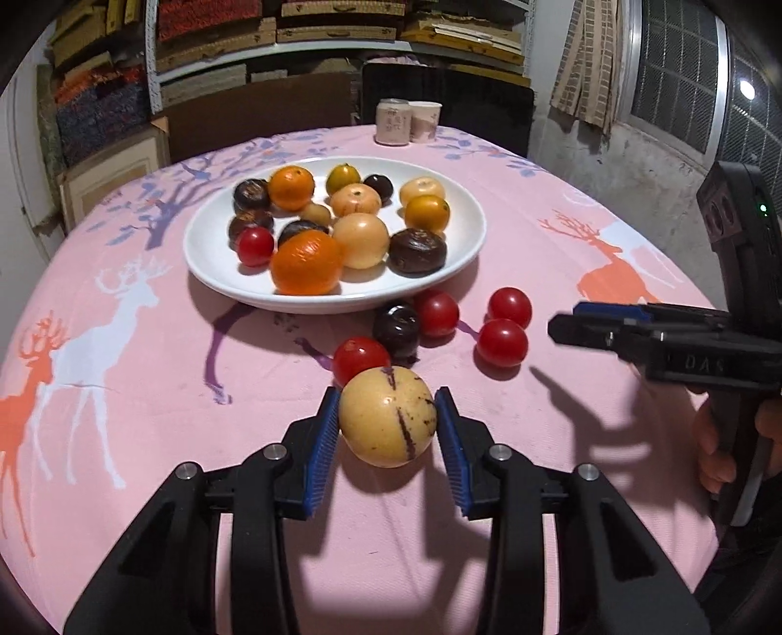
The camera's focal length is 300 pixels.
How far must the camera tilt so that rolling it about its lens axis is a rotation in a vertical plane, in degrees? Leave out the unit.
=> 47
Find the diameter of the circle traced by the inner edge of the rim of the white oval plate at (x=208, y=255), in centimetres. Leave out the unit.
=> 24.1
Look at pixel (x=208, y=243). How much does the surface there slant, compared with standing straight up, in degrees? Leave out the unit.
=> 43
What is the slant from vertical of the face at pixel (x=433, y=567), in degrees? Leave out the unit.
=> 90
